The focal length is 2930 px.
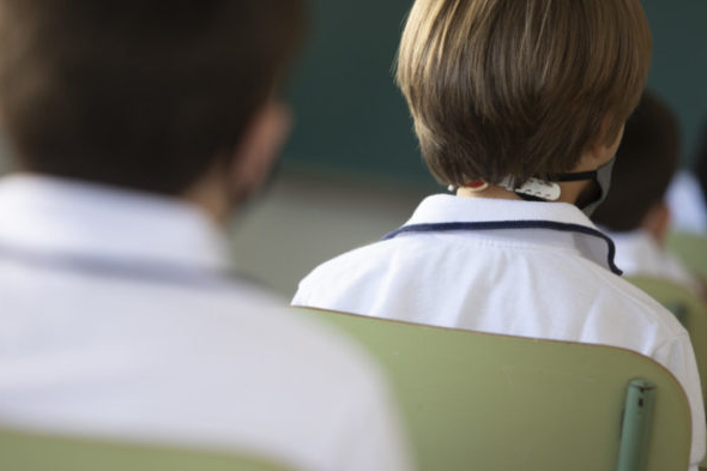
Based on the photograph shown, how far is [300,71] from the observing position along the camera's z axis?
35.4 ft

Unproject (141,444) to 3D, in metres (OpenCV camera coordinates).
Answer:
(-0.11, 0.11, 1.54)

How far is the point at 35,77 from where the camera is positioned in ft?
5.62

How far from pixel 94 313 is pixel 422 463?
1.25 metres

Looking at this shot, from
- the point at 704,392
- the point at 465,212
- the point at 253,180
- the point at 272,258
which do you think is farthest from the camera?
the point at 272,258

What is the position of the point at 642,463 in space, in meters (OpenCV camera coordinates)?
(0.27, 0.21, 2.71)

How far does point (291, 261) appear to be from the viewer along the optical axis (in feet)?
36.7

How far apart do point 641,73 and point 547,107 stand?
163mm

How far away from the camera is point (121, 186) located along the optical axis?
1740 mm

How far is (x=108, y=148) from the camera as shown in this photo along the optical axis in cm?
172

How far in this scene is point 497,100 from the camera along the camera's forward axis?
3399 mm

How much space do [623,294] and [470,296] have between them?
167mm

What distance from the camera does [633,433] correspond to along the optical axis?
8.81 ft

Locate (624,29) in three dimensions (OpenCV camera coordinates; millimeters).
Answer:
(318, -242, 3438)

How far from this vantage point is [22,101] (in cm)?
172

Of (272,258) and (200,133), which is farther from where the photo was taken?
(272,258)

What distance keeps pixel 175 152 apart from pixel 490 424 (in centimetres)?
108

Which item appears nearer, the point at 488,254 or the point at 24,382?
the point at 24,382

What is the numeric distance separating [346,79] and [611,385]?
26.5ft

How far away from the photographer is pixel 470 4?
3419 mm

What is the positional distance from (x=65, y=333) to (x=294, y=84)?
9.27 meters

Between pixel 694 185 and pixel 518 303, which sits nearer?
pixel 518 303

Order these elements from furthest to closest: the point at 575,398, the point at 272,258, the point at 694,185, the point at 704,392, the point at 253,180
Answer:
1. the point at 272,258
2. the point at 694,185
3. the point at 704,392
4. the point at 575,398
5. the point at 253,180
